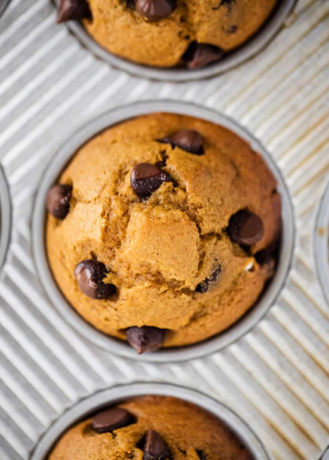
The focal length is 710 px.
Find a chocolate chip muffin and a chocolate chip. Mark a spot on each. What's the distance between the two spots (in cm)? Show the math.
Chocolate chip muffin: pixel (162, 230), depth ≈ 18.1 cm
Chocolate chip: pixel (186, 141), depth ≈ 19.6 cm
Offset in the image plane ≈ 2.6 cm
Depth offset = 19.6 − 18.1 = 1.5 cm
Total distance = √(offset in the image plane² + depth offset²) = √(2.6² + 1.5²) = 3.0 cm
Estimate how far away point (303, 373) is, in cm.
21.8
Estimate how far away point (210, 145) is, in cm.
20.3
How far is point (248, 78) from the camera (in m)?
0.22
